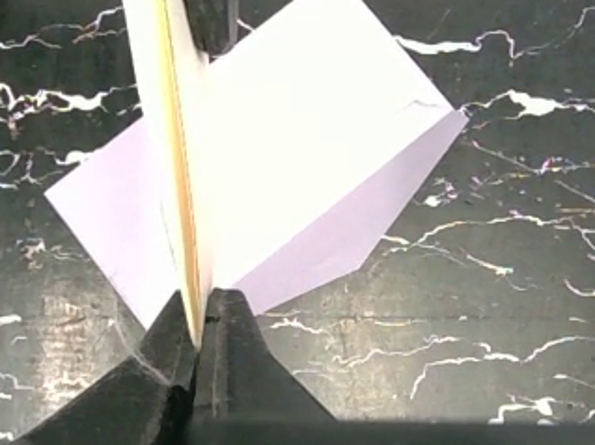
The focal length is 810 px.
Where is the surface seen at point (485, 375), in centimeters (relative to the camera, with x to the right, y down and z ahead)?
(10.5, 8.6, 46.5)

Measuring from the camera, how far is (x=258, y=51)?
0.481 m

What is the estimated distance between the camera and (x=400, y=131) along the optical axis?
1.573 feet

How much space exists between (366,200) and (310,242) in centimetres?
4.1

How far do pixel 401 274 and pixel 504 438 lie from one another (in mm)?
438

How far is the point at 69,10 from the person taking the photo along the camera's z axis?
480mm

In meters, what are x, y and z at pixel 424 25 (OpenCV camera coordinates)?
(0.075, -0.119, 0.488)

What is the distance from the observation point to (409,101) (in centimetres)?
48.2

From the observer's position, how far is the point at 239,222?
1.535ft

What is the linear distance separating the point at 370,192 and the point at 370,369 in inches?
3.99

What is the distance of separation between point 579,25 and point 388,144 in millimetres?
137

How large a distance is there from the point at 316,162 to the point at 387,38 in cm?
8.7

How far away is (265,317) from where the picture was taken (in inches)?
18.19

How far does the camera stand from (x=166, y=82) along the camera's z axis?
0.337 ft

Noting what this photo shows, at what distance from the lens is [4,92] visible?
0.472 m

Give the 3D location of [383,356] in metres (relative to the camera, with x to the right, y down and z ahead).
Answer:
(0.048, 0.076, 0.463)

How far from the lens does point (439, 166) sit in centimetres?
47.8
